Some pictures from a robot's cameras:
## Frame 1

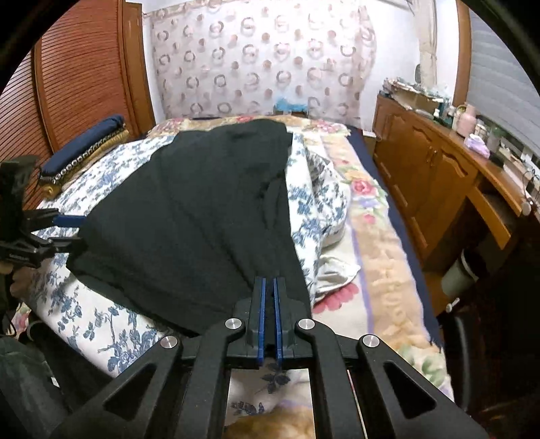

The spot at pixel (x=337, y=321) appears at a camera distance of 440 mm.
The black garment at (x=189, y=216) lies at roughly 221 mm from the camera.
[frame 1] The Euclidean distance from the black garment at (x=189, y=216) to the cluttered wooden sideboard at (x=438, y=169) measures 1189 mm.
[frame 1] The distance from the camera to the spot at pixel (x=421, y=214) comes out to 1011 mm.
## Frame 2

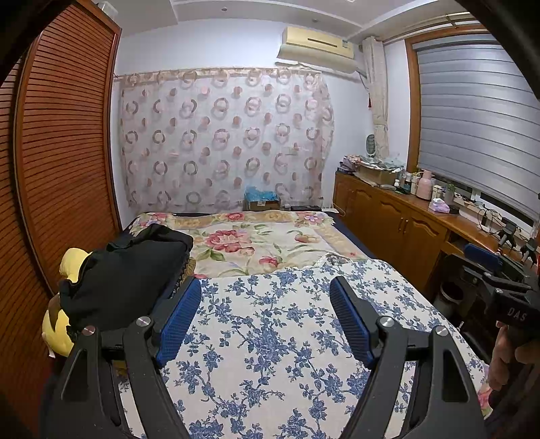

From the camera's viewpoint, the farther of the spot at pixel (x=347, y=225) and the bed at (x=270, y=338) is the spot at pixel (x=347, y=225).
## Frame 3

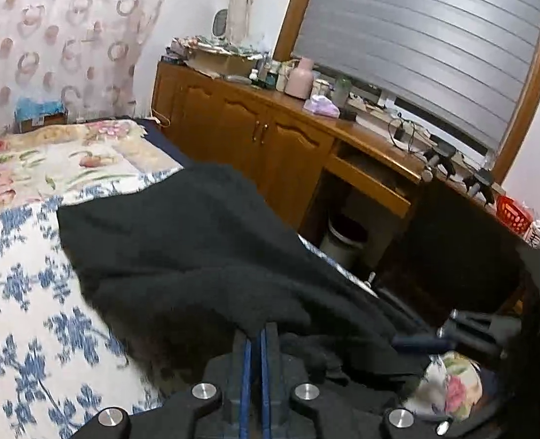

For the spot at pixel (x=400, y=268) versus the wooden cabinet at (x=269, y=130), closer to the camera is the spot at pixel (x=400, y=268).
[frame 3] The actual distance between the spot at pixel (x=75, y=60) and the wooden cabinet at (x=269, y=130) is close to 1314 mm.
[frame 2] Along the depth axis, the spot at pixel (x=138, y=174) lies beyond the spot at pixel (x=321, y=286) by 1326 mm.
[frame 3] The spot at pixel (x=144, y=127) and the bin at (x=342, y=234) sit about 1135 mm from each other.
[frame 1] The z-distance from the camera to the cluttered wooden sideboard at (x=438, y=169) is 804 mm.
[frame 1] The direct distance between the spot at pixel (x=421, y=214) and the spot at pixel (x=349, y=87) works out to 1373 mm.
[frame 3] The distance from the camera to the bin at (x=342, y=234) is 1550 mm.
